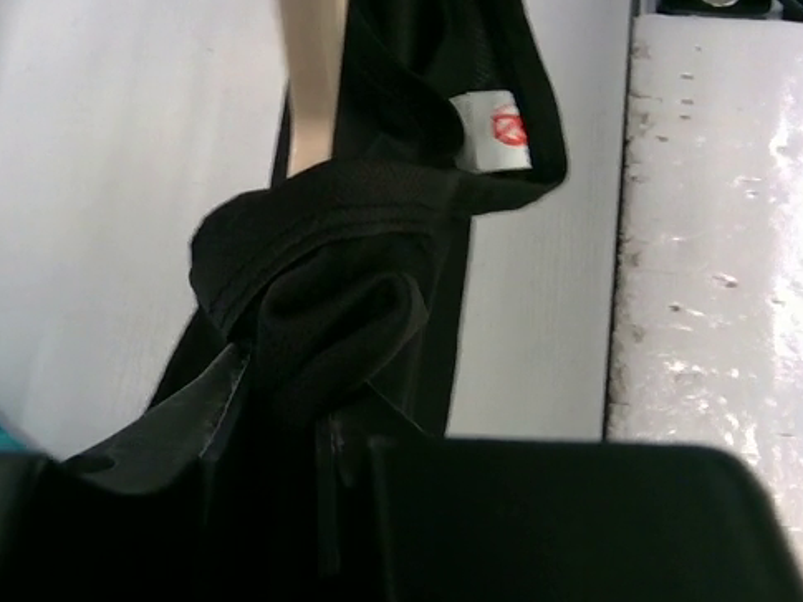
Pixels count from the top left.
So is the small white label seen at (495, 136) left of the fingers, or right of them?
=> Right.
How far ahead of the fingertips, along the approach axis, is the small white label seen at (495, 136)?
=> 7.8 cm.
